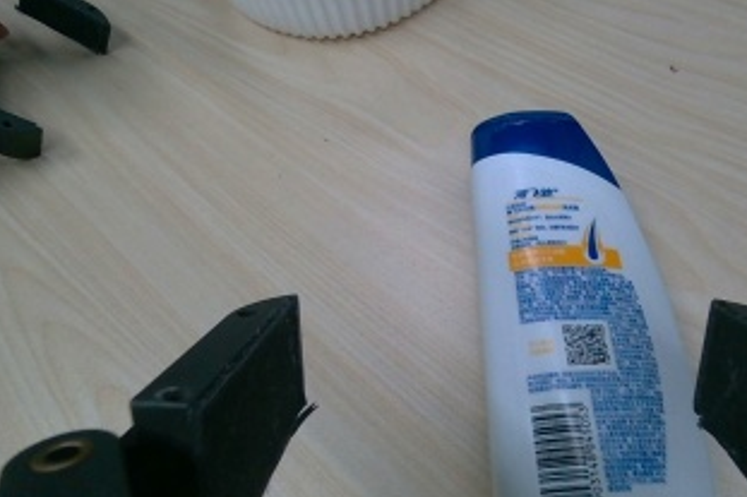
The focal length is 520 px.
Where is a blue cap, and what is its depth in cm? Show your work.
Position in the image: (546, 135)
Endpoints: (475, 130), (596, 150)
Apparent size = √((596 − 475)² + (150 − 130)²) = 123 px
Actual size ≈ 4.5 cm
Depth = focal length × actual size / apparent size = 520 × 4.5 / 123 = 19.0 cm
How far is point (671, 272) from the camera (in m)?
0.194
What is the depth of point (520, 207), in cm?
17.1
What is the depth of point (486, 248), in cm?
17.1
